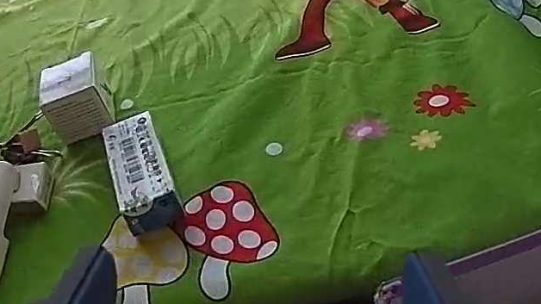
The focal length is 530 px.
For the barcode carton at column 139, row 170, is its width over 50 mm? True or false?
False
How far away does the barcode carton at column 139, row 170 sit from the point where this was shot, in millimetres?
296 mm
In this picture, how far from the camera is the green cartoon cloth at column 369, row 60, in millimetres?
357 mm
